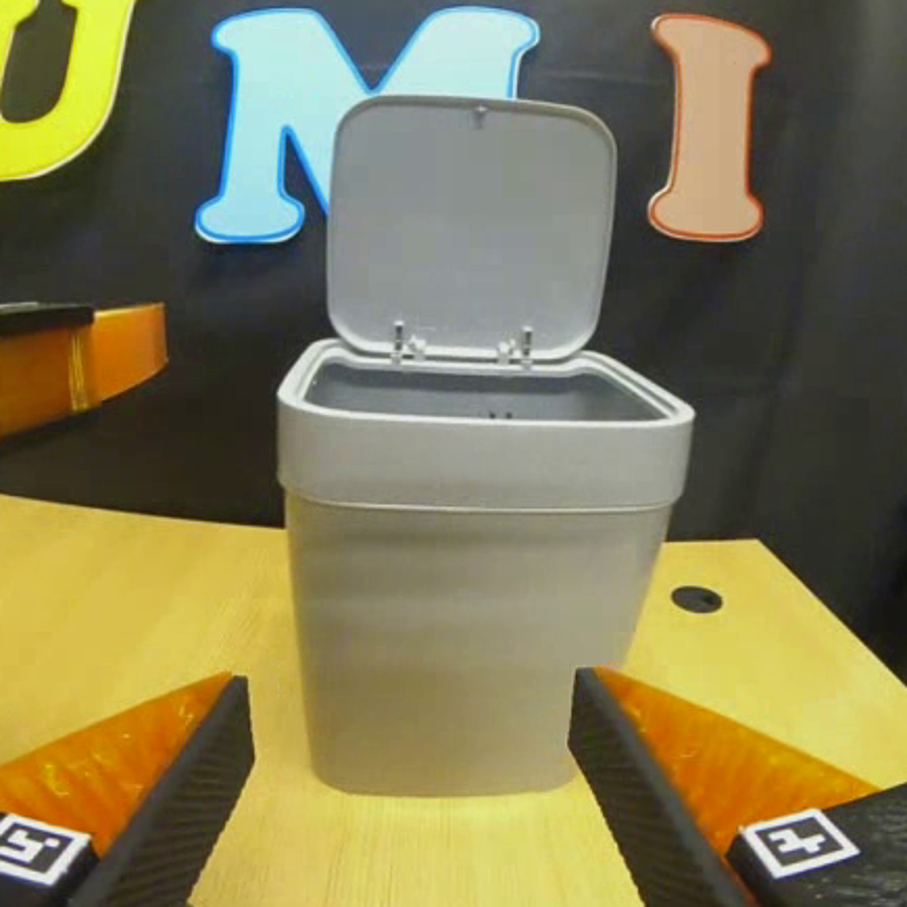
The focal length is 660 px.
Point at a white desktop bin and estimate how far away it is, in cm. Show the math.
Location: (480, 447)
Edges: (278, 446), (687, 446)
Size in the image = 687 - 278 = 409 px
Actual size ≈ 18.4 cm
Distance from the camera = focal length * actual size / size in the image = 660 * 18.4 / 409 = 29.7 cm
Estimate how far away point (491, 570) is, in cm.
29.3
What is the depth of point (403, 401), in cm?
45.7
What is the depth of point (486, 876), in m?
0.267
